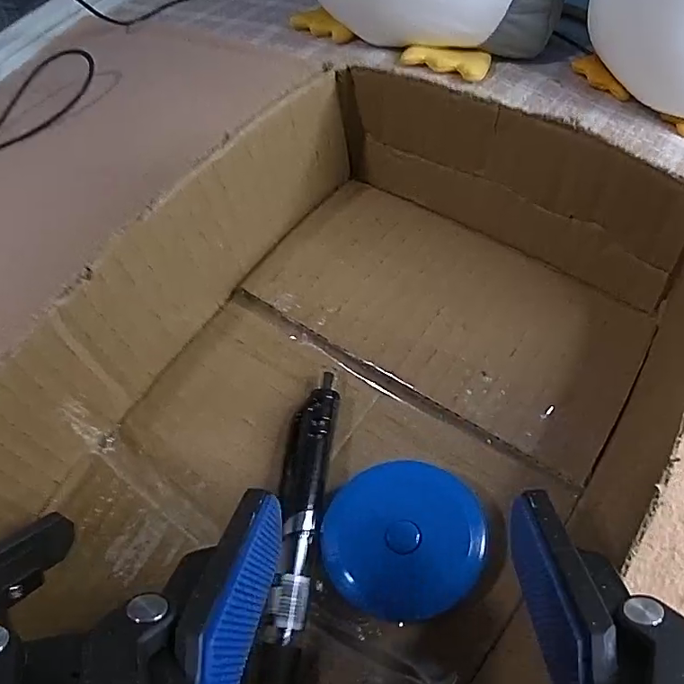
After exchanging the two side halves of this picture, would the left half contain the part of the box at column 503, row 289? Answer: yes
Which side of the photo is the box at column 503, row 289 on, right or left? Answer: right
